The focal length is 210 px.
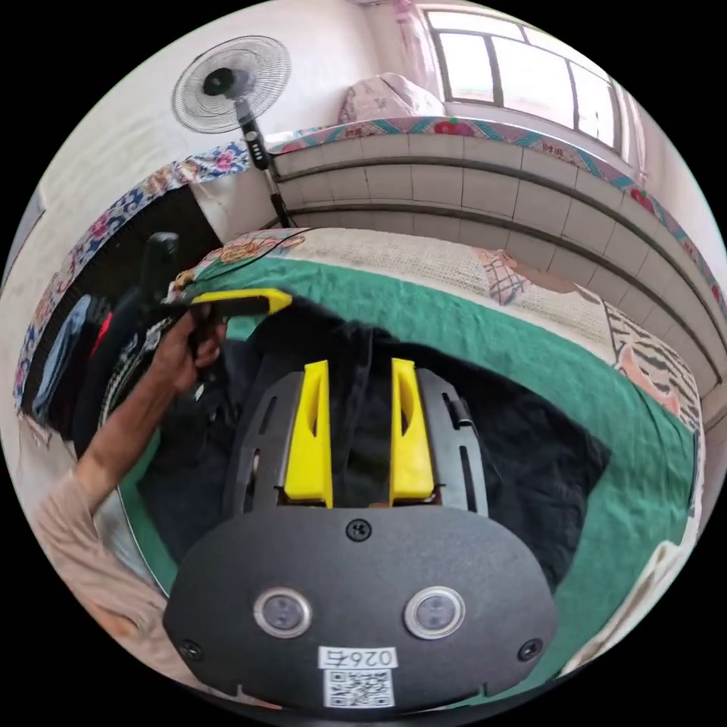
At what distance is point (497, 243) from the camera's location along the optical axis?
47.34 inches

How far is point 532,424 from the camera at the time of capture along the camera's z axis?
0.318 m

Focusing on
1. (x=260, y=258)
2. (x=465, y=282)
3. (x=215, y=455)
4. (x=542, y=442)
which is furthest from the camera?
(x=260, y=258)

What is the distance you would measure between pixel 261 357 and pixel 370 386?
322 millimetres

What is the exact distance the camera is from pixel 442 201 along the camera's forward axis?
1.182 meters

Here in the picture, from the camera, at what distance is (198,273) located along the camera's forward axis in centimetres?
111.1

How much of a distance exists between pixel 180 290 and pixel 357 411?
1510mm

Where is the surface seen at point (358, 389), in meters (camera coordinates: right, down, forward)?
(-0.005, 0.037, 0.432)

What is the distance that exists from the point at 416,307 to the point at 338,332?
224mm

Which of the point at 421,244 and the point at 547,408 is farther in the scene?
the point at 421,244

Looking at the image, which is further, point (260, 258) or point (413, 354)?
point (260, 258)

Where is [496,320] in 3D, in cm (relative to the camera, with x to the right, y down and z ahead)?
(35.6, -13.3, 48.4)

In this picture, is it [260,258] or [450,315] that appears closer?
[450,315]

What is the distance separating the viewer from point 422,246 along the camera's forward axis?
0.749 metres

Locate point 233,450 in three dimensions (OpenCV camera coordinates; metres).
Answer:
(-0.295, 0.182, 0.420)

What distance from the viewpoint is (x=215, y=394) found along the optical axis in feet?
1.658

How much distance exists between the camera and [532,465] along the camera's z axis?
0.955ft

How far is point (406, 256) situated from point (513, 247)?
3.723 feet

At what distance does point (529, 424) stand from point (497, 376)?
0.372 feet

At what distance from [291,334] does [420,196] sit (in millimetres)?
1518

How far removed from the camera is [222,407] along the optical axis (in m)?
0.481

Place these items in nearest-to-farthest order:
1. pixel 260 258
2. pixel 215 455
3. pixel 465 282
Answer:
1. pixel 215 455
2. pixel 465 282
3. pixel 260 258

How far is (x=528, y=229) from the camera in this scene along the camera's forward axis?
99.2 centimetres
